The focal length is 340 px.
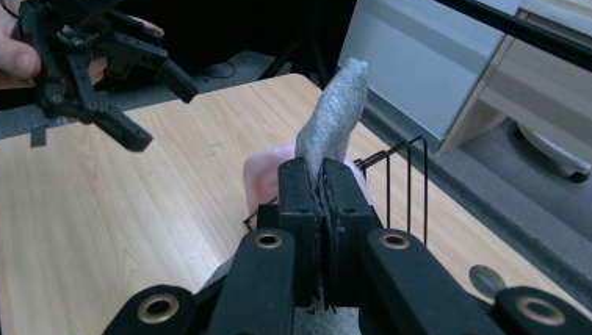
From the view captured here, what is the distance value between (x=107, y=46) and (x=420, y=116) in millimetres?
1566

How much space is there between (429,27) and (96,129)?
139.5 cm

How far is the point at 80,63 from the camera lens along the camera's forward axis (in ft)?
0.815

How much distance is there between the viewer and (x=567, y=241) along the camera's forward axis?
4.408 ft

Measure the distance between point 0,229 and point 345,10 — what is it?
142.3cm

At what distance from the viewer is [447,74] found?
1.472 metres

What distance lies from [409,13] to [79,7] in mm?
1552

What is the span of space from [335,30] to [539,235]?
119.4 centimetres

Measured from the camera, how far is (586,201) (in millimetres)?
1530

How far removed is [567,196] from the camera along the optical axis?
1.535 metres

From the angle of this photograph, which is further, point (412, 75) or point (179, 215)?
point (412, 75)

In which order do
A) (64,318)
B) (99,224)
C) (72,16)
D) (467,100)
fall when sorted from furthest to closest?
(467,100), (99,224), (64,318), (72,16)

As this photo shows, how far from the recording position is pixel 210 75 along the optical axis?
1.784 metres

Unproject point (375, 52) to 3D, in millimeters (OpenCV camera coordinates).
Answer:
(401, -587, 1741)

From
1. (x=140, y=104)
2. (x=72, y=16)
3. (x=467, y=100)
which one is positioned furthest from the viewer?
(x=140, y=104)

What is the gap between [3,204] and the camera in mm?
422

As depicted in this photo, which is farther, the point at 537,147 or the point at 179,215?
the point at 537,147

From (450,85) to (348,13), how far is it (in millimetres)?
535

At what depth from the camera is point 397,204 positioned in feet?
1.766

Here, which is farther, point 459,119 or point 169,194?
point 459,119

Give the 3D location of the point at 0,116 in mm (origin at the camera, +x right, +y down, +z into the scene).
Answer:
(-1225, -211, 1347)

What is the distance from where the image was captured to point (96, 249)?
1.316 ft

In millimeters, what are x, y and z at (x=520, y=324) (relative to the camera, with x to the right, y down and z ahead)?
(34, 24, 53)
